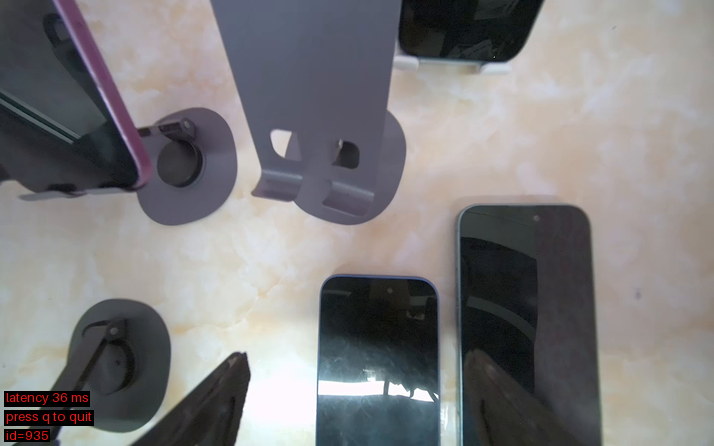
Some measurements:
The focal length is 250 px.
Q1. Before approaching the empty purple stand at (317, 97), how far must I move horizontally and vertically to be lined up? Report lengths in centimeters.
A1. Go 1.2 cm to the left and 8.5 cm up.

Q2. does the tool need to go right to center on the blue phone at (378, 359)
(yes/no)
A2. Yes

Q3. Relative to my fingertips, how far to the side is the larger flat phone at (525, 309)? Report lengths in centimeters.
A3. Maybe 9.7 cm to the right.

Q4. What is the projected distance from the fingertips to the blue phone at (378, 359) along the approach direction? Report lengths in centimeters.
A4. Something like 3.7 cm.

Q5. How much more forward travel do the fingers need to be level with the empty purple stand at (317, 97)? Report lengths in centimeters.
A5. 3.9 cm more.

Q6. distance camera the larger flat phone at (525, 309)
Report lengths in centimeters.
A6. It's about 14.0 cm away.

